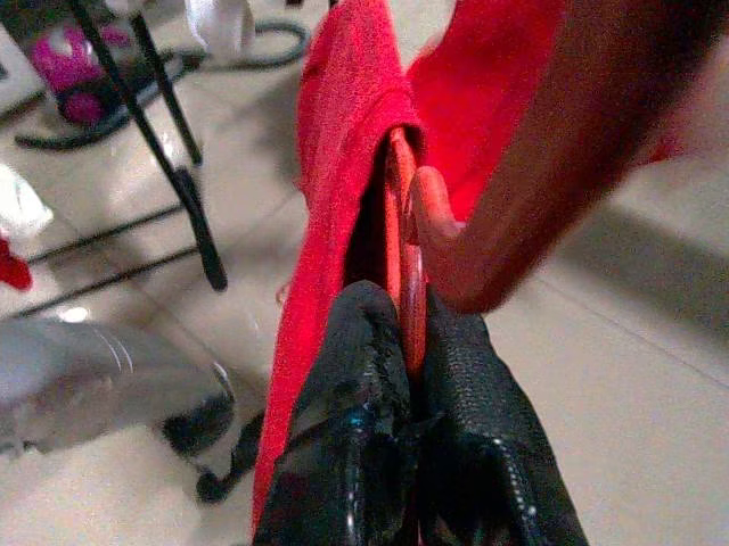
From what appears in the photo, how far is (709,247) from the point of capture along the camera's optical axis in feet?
3.027

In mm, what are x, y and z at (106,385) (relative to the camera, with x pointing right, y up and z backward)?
(-210, -95, -373)

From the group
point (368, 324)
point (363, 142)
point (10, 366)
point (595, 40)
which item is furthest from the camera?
point (10, 366)

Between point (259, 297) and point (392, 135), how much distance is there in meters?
0.855

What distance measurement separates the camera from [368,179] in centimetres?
10.8

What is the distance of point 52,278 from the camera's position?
1.010 meters

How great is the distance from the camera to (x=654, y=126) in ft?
0.150

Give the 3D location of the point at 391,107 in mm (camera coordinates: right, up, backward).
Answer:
(6, 38, -109)

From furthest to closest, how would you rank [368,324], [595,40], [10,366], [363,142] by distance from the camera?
[10,366] > [363,142] > [368,324] > [595,40]

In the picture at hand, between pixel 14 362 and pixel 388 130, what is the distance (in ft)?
1.076

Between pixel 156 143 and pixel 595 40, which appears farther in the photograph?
pixel 156 143

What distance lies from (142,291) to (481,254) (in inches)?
40.52

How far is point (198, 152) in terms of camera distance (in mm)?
1165

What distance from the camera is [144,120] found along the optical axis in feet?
2.645

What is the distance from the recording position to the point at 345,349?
0.064 m

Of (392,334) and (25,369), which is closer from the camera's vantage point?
(392,334)

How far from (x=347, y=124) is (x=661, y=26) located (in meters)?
0.086

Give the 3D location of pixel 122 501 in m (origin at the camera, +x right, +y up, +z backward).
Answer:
(-0.390, -0.375, -0.738)

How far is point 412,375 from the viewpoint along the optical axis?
69 millimetres

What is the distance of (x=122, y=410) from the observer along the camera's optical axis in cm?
40.3

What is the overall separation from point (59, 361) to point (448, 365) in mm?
359

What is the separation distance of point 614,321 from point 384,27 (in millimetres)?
875

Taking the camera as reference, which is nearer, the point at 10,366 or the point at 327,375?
the point at 327,375
